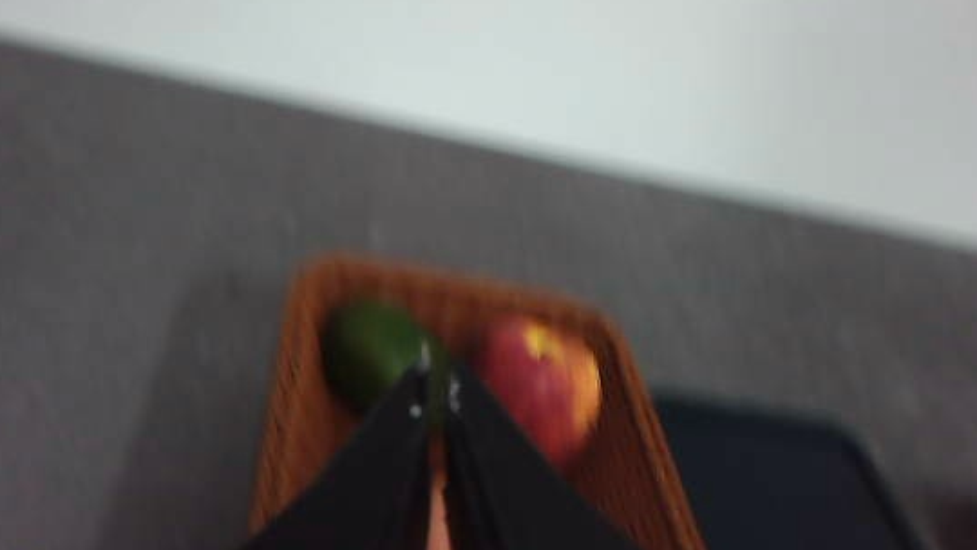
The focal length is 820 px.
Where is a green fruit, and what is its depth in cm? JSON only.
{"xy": [371, 344], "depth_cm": 42.3}
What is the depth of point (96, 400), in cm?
42.6
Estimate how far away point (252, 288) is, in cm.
53.1
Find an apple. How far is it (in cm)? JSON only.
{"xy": [540, 371], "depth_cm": 41.0}
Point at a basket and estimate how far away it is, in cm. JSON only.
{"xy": [625, 473], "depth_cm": 41.6}
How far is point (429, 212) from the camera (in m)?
0.666
